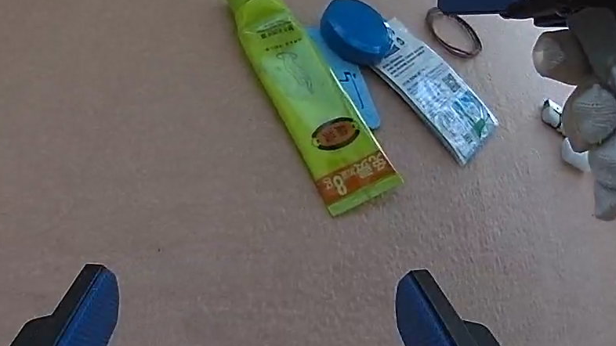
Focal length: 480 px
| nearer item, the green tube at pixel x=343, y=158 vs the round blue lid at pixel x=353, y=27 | the green tube |
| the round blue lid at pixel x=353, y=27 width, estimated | 4.9 centimetres |
